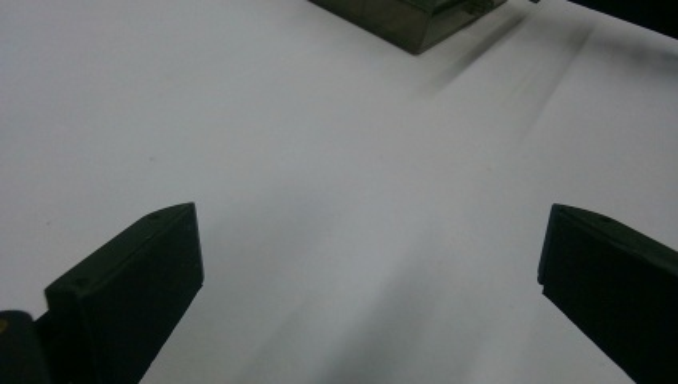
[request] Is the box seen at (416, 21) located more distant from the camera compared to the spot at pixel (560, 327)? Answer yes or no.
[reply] Yes.
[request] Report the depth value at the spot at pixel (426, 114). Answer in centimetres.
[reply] It's about 24.5 cm away.
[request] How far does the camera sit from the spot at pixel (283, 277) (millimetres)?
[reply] Close to 150 mm.
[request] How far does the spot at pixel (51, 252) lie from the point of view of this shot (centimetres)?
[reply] It's about 14.0 cm away.
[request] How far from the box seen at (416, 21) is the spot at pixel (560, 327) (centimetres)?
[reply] Somewhere around 23.8 cm.
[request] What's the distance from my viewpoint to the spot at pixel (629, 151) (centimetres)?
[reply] About 25.8 cm from the camera.
